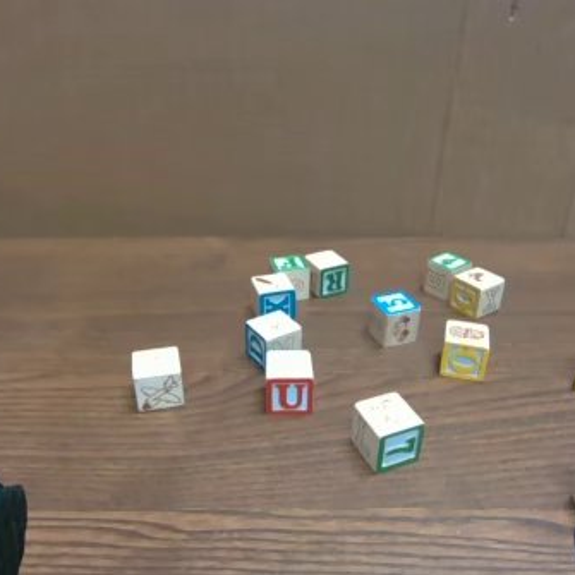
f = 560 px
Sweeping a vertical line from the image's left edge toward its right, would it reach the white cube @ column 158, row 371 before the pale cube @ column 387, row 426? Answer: yes
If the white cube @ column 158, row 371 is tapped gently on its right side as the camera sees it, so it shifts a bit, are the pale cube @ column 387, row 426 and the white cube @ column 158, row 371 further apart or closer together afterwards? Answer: further apart
